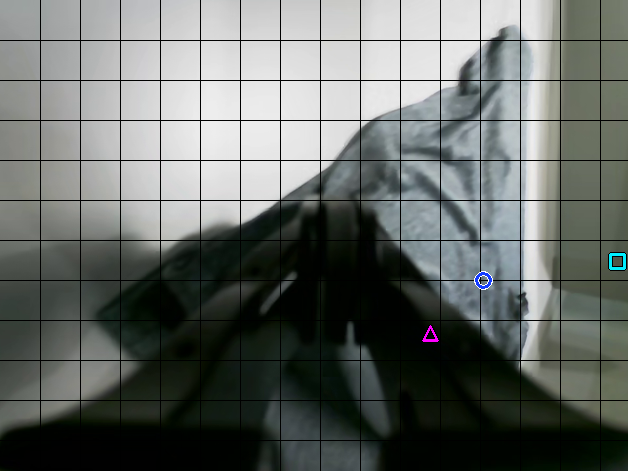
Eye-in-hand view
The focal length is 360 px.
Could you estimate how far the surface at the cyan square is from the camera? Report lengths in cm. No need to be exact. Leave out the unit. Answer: 63
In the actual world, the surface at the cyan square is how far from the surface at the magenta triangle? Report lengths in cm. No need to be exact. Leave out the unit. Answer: 79
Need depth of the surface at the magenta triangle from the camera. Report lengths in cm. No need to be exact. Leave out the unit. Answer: 7
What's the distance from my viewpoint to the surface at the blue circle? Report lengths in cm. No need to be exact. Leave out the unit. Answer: 43
